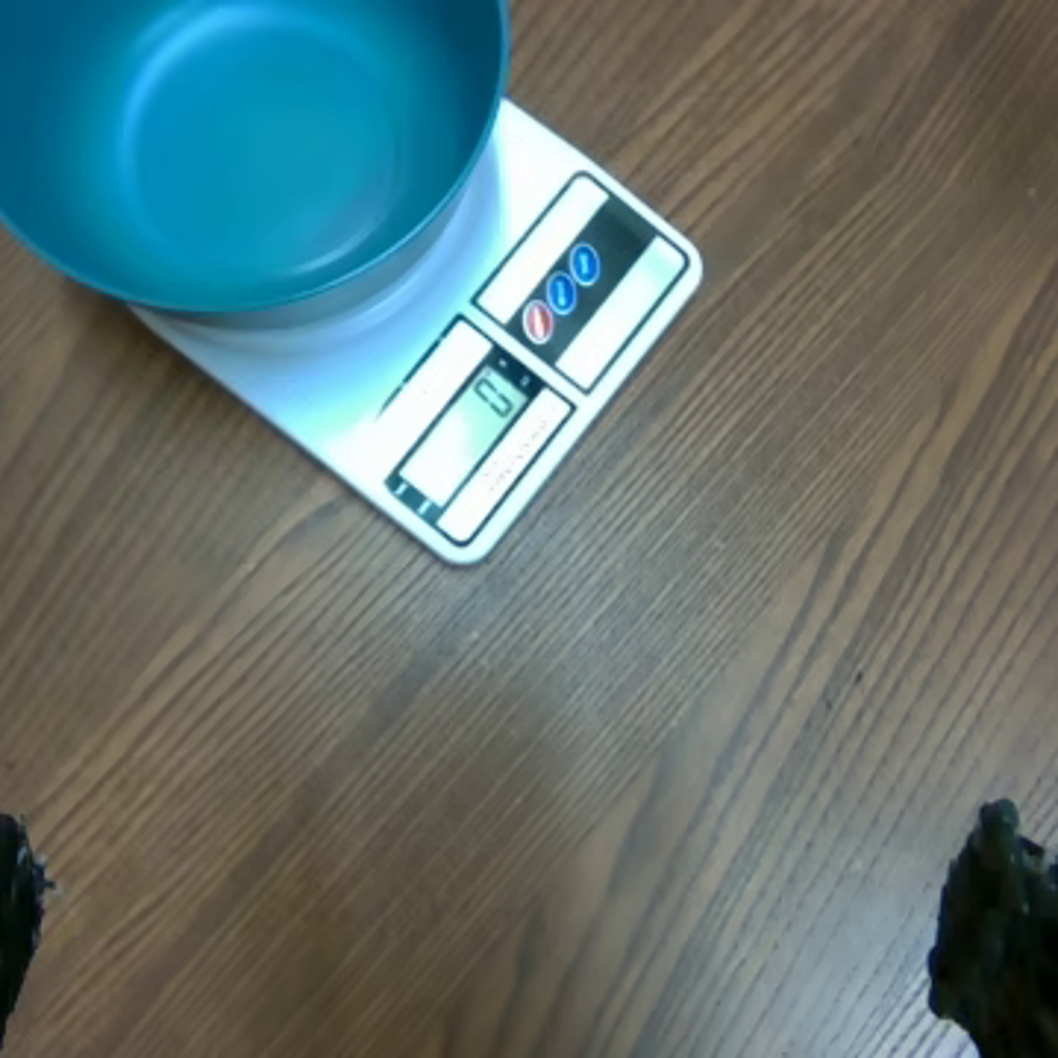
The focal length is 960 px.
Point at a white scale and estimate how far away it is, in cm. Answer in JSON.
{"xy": [445, 386], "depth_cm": 34.6}
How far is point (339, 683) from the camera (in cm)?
35.0
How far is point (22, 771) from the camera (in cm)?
34.4
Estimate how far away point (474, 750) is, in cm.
34.8
